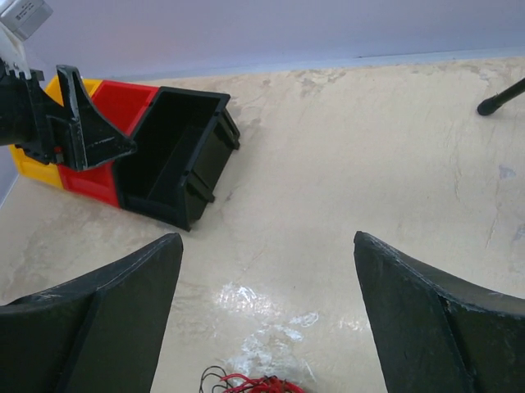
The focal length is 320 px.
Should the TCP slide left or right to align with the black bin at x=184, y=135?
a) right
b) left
b)

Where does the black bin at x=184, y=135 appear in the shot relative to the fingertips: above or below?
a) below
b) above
b)

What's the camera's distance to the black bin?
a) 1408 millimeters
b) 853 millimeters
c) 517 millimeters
c)

